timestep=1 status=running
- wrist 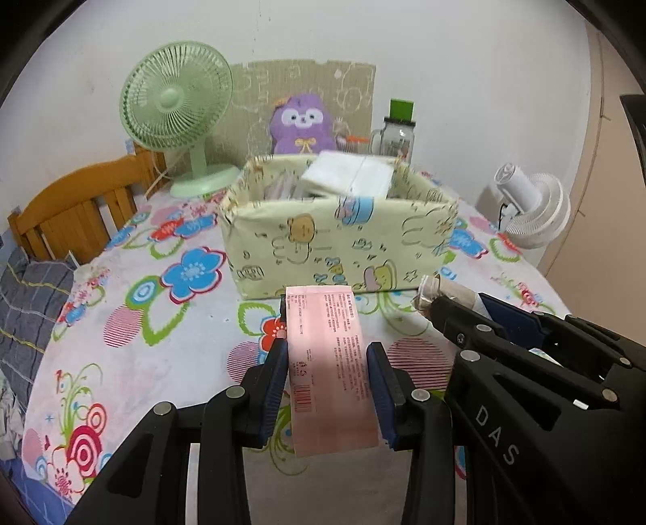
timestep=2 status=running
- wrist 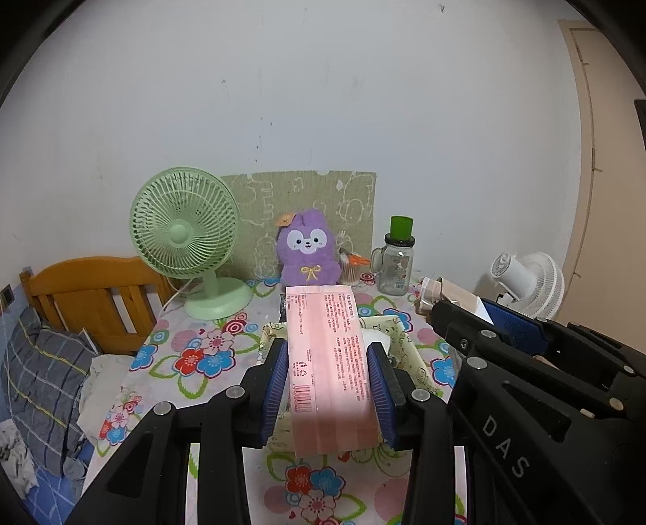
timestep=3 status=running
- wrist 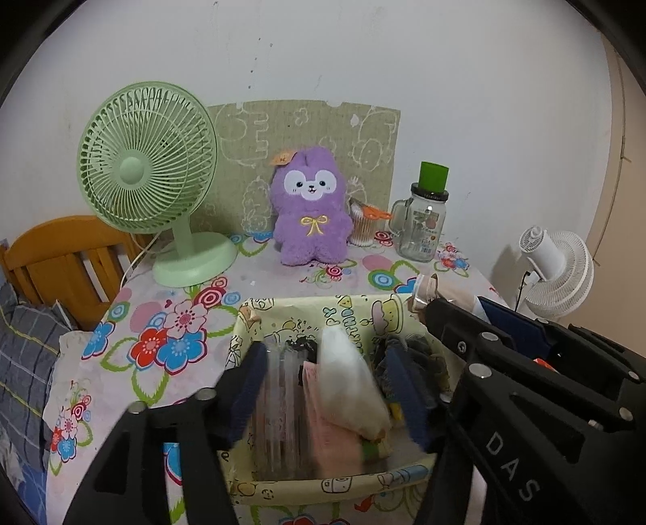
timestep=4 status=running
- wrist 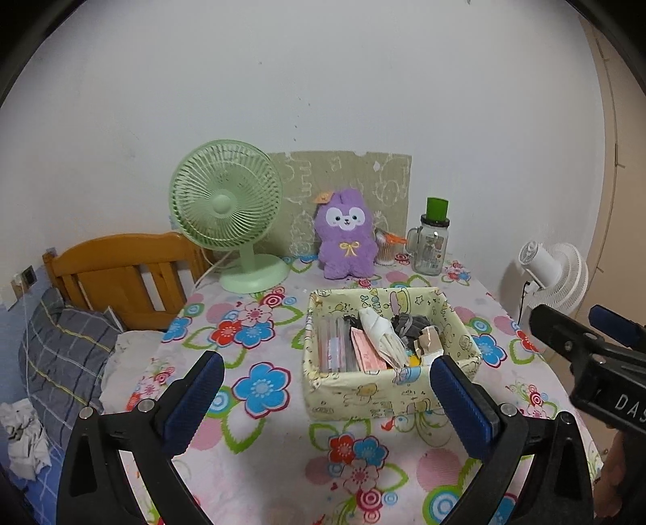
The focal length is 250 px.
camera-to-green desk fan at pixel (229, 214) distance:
39.9 cm
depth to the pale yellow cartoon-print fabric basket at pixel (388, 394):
23.5 cm
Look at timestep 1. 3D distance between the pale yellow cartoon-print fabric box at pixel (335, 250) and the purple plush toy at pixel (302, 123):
40.2 cm
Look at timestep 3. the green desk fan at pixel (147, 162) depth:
20.9 cm
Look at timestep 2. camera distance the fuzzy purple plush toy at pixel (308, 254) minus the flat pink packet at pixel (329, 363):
43.4 cm
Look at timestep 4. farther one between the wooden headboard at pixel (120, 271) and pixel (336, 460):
the wooden headboard at pixel (120, 271)
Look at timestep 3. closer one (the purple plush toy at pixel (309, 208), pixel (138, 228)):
pixel (138, 228)
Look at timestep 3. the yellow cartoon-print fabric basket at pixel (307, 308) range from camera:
21.0 cm
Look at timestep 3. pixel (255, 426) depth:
15.1 cm
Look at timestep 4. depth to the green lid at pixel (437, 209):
50.8 cm
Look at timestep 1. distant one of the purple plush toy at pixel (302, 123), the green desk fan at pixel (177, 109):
the purple plush toy
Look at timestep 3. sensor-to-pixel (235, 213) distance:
49.7 cm
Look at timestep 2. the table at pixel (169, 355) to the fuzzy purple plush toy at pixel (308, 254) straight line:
36.4 cm
